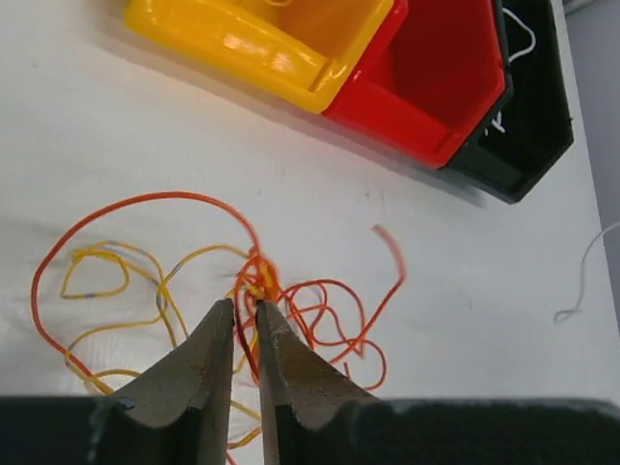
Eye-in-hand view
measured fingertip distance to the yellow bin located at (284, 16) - 22 centimetres.
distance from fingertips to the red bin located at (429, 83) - 28 centimetres.
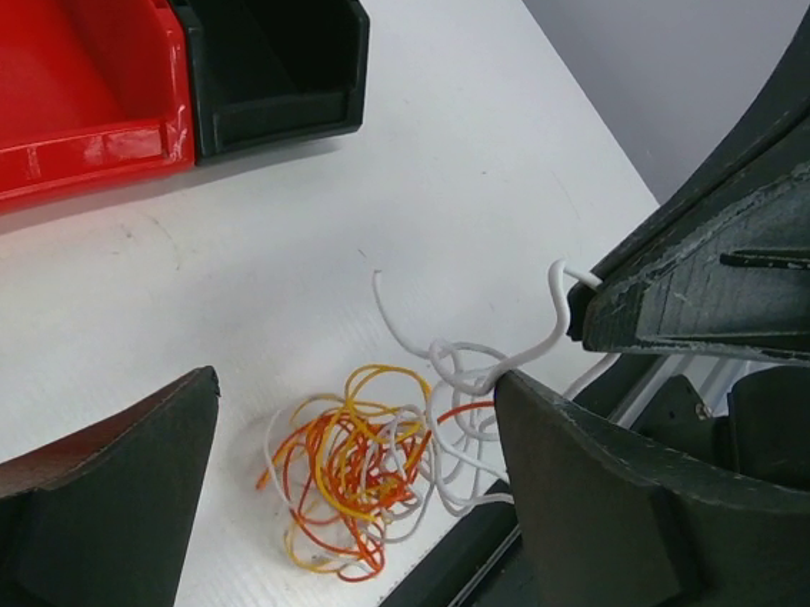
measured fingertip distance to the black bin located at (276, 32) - 31 centimetres.
